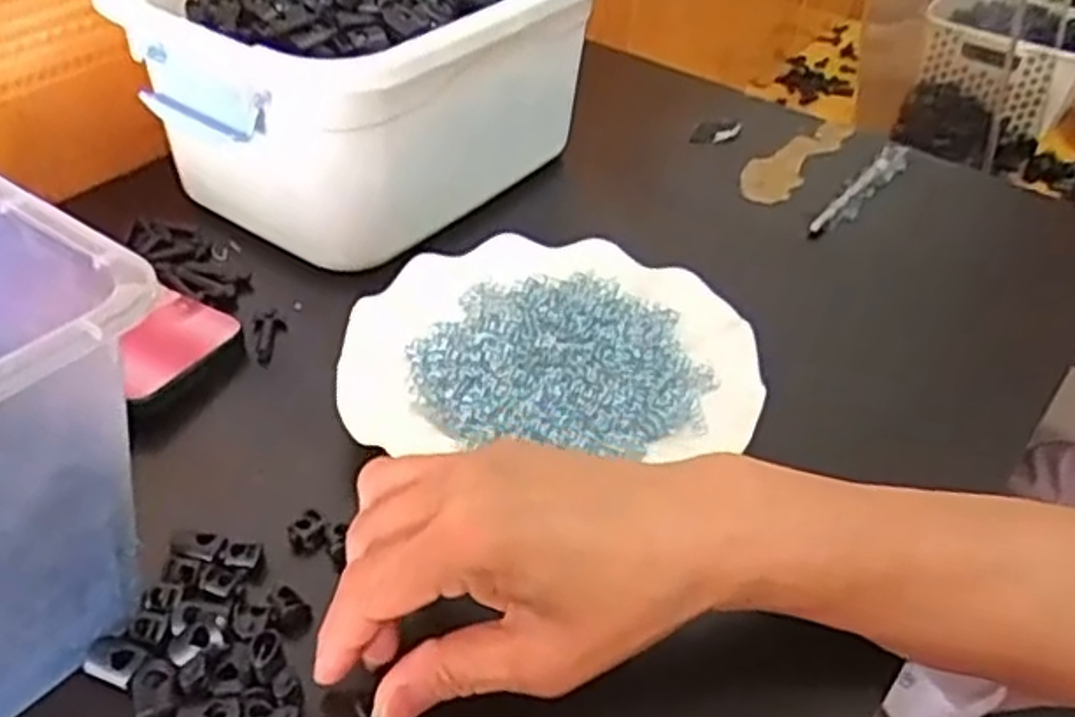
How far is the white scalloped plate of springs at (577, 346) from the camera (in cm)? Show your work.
Opposite edges: (335, 367), (762, 374)
True span ≈ 20.3 cm
Span in the image = √((762 − 335)² + (374 − 367)²) = 427 px
Focal length ≈ 980 px
Distance = focal length × true span / span in the image = 980 × 20.3 / 427 = 46.6 cm
